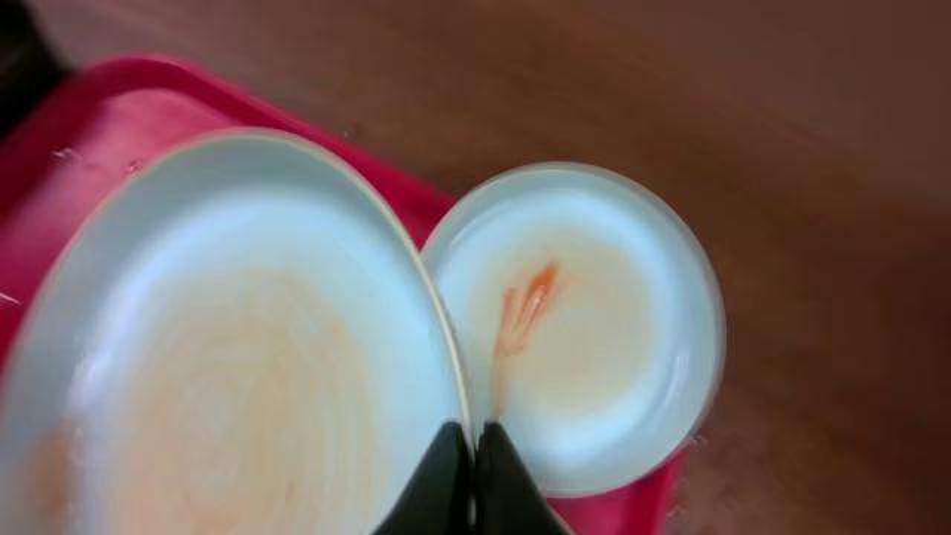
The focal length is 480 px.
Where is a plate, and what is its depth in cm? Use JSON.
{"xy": [566, 262], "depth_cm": 30.0}
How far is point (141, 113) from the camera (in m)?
0.278
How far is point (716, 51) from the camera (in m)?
0.417
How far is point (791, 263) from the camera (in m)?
0.373
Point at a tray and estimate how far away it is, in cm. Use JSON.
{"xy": [140, 103], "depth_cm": 27.9}
